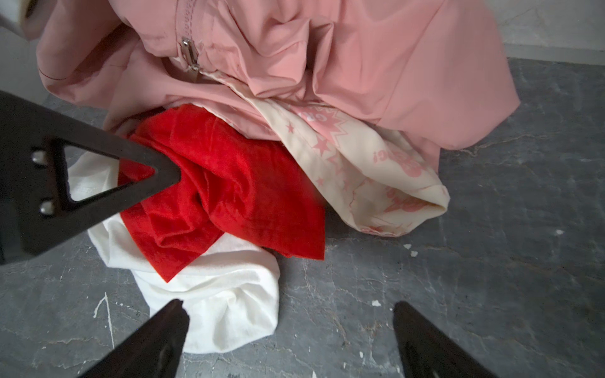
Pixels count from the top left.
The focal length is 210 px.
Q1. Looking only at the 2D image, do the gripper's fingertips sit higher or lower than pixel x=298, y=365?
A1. Higher.

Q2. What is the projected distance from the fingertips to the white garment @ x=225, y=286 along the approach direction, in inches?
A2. 2.5

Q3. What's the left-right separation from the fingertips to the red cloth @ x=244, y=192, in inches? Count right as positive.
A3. -1.1

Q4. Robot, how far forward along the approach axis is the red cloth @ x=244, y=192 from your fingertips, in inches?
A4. 2.4

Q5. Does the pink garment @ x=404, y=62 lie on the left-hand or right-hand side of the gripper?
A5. right

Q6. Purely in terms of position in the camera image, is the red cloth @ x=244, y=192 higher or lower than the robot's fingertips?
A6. Higher.

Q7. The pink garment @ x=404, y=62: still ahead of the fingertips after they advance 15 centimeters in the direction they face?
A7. No.

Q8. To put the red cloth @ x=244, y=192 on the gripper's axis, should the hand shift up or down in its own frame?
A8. up

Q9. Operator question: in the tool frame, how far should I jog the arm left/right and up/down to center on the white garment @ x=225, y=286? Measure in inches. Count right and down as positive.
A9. [-2.0, 2.4]

